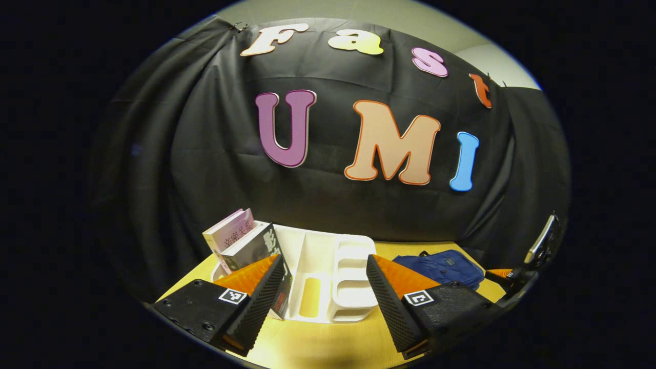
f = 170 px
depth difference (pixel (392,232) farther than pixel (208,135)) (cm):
17.3
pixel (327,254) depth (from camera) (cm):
43.1
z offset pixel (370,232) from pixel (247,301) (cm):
60.6
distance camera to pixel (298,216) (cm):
66.9
